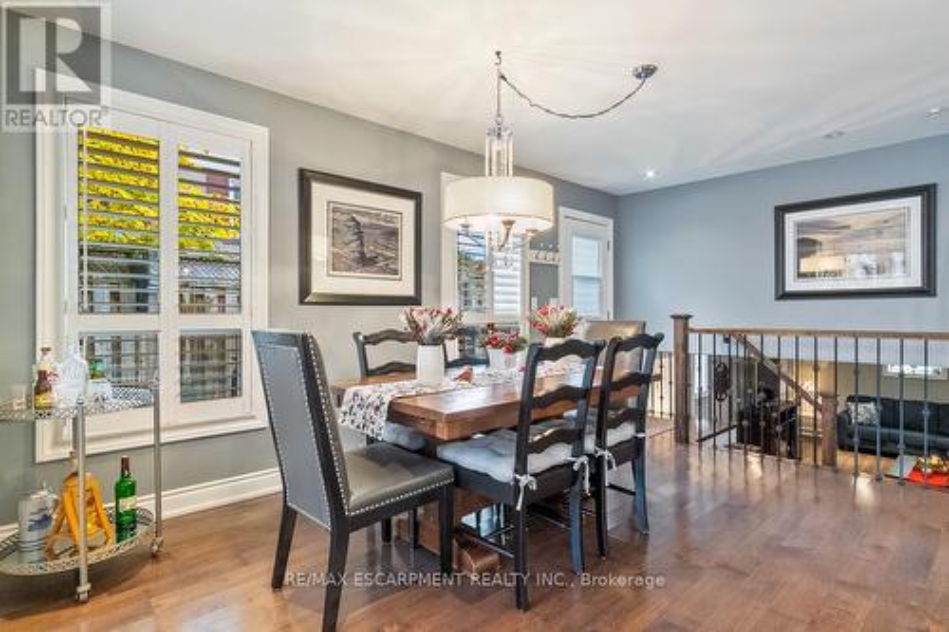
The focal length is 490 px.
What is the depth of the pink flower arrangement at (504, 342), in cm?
259.1
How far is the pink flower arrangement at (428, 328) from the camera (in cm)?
227.1
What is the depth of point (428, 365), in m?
2.295
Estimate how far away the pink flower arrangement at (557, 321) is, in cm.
275.2
